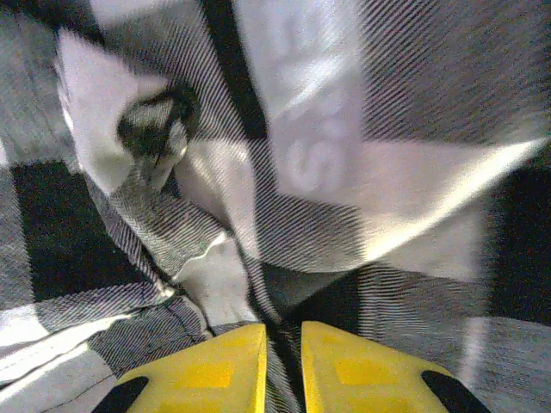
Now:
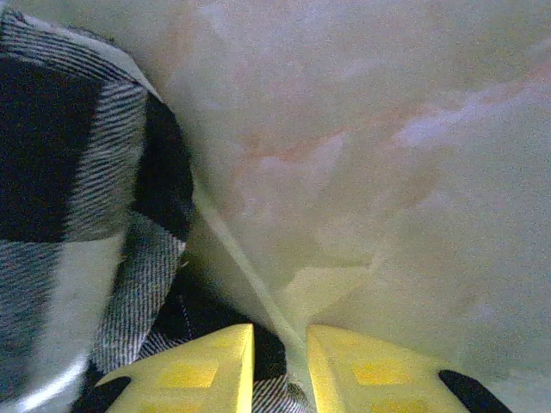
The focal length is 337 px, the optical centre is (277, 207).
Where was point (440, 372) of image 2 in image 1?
on the gripper
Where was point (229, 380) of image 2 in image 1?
on the gripper
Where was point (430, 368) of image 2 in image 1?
on the gripper
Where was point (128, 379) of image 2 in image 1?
on the gripper
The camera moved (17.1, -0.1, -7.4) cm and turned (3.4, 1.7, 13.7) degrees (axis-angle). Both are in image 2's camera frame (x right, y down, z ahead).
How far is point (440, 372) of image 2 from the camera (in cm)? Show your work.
In image 1: it moves with the camera, so can't triangulate
Depth by eye ≈ 6.3 cm
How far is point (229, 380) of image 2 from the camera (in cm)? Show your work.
In image 1: it moves with the camera, so can't triangulate
Depth by eye ≈ 6.3 cm
